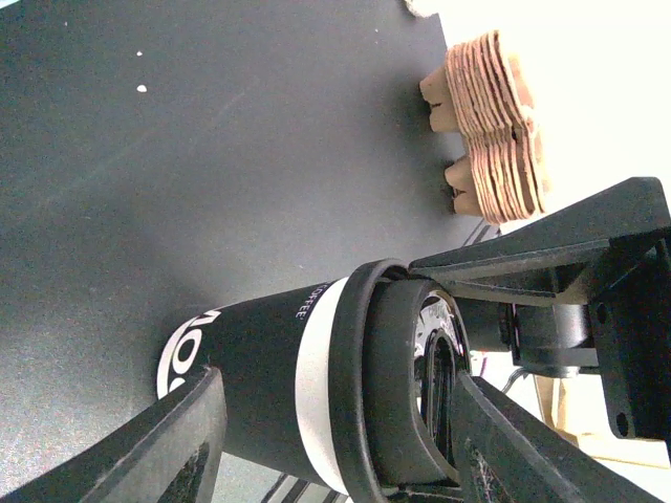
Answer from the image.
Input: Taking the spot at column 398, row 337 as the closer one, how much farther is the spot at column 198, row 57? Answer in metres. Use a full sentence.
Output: The additional distance from the camera to the spot at column 198, row 57, beyond the spot at column 398, row 337, is 0.109 m.
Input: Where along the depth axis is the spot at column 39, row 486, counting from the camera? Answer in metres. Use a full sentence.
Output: From the viewpoint of this photo, the spot at column 39, row 486 is 0.050 m away.
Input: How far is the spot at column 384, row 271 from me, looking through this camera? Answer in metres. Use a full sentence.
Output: The camera is separated from the spot at column 384, row 271 by 0.139 m.
